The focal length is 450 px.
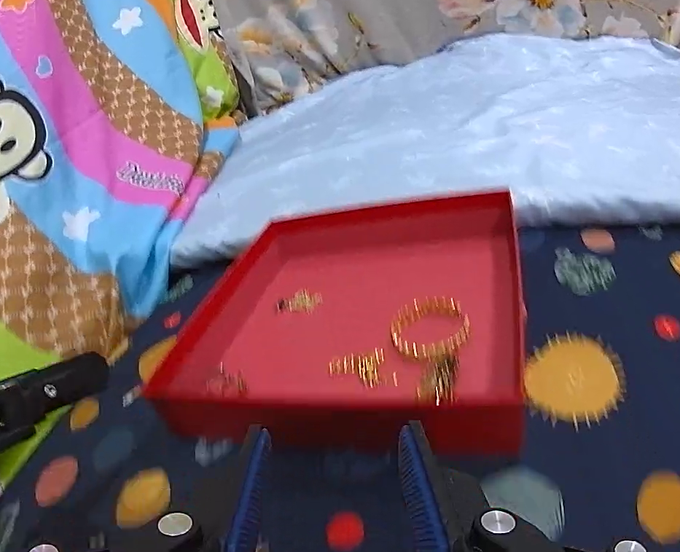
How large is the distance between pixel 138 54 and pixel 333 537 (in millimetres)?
855

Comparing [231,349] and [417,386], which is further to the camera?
[231,349]

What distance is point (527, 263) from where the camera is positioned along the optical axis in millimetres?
359

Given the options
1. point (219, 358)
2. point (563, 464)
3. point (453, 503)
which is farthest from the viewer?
point (219, 358)

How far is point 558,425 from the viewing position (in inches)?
8.74

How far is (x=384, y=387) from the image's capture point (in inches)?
11.42

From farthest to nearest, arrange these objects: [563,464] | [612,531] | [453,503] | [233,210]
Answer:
[233,210] → [563,464] → [612,531] → [453,503]

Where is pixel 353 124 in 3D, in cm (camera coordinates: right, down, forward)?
(2.4, -27.0, 77.5)

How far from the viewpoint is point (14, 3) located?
0.480 metres

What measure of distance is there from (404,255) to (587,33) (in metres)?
0.943

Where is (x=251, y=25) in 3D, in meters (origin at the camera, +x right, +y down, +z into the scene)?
(-0.234, -0.694, 1.085)

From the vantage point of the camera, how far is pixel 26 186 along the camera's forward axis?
48.8 centimetres

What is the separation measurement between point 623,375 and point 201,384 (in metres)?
0.304

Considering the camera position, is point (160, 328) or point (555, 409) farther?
point (160, 328)

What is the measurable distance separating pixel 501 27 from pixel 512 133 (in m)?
0.634

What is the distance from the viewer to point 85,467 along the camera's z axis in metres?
0.298

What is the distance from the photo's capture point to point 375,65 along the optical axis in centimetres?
112.2

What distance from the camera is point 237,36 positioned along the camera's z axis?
1086 millimetres

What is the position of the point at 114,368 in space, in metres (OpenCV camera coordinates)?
(-0.230, 0.089, 0.413)

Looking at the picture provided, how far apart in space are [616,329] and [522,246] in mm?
131

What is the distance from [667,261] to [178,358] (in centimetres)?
40.4

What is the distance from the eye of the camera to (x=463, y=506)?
0.263ft

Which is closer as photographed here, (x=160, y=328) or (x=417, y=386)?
(x=417, y=386)
